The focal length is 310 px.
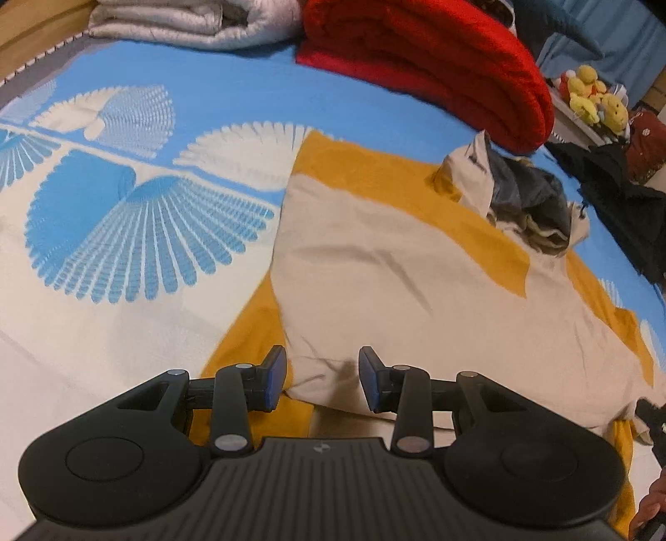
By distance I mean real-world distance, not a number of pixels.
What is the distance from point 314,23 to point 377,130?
25.7 cm

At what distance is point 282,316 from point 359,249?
83 mm

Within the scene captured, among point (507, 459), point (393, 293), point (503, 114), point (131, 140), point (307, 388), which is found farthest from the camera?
point (503, 114)

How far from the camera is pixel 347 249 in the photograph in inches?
9.45

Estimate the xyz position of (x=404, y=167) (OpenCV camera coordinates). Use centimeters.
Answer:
(9.7, -13.6, 35.4)

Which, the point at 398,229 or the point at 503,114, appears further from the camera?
the point at 503,114

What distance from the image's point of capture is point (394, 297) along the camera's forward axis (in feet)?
0.777

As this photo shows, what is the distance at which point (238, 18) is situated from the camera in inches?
15.44

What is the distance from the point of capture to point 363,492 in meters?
0.045

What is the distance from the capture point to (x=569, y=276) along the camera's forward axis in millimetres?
357

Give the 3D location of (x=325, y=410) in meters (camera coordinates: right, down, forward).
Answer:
(0.000, 0.084, 0.186)

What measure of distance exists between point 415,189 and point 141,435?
0.300m

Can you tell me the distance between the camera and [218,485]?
0.044m

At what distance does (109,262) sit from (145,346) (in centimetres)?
8.0

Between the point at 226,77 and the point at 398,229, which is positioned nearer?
the point at 398,229

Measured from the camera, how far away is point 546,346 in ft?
0.895

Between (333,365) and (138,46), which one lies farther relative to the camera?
(138,46)

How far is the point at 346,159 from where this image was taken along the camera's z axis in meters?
0.289

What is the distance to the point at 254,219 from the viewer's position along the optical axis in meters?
0.267

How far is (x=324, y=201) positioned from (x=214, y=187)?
108 millimetres

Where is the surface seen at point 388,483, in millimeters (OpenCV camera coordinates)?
(12, 37, 47)

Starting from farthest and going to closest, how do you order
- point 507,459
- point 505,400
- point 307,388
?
1. point 307,388
2. point 505,400
3. point 507,459

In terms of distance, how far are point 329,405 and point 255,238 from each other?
0.490 ft
